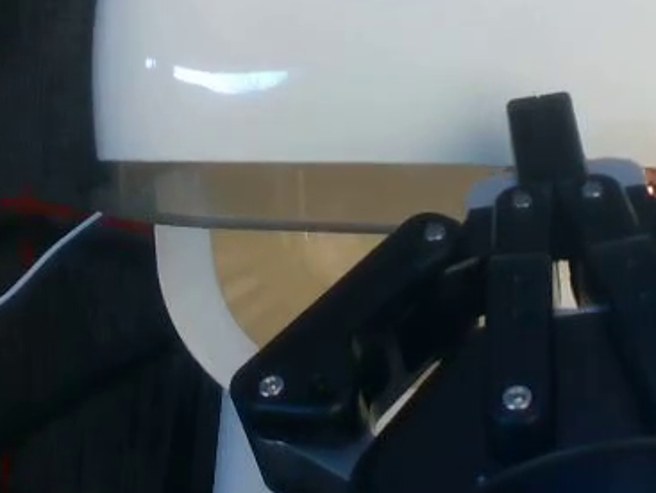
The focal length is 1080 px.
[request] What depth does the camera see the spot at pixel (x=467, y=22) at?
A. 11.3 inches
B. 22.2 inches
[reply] A. 11.3 inches
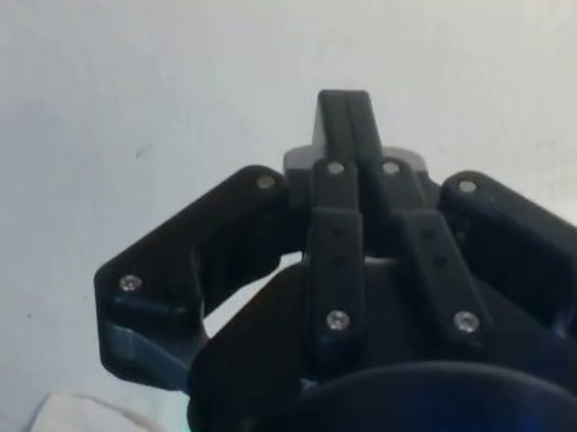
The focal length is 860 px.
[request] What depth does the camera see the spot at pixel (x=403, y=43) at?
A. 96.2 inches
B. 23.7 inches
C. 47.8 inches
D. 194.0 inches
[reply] B. 23.7 inches
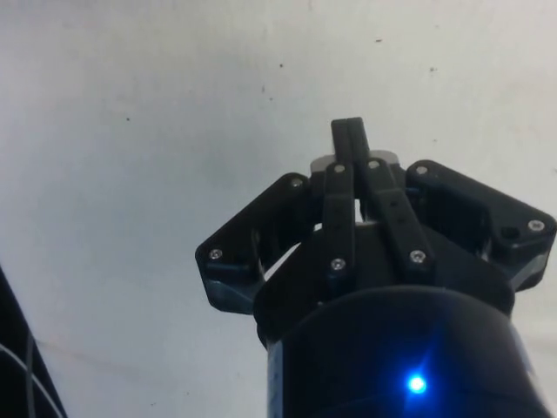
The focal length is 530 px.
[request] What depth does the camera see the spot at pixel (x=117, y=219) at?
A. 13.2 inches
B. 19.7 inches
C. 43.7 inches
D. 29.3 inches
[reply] B. 19.7 inches
